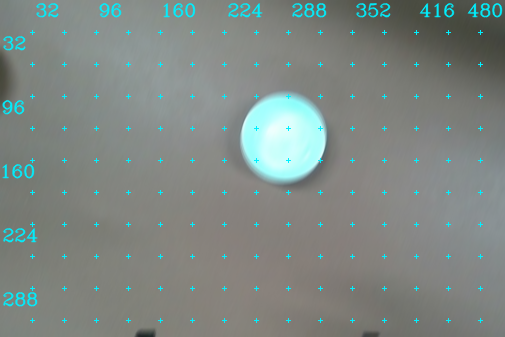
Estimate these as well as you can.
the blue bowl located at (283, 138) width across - 12.4 cm
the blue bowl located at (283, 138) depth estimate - 53.0 cm
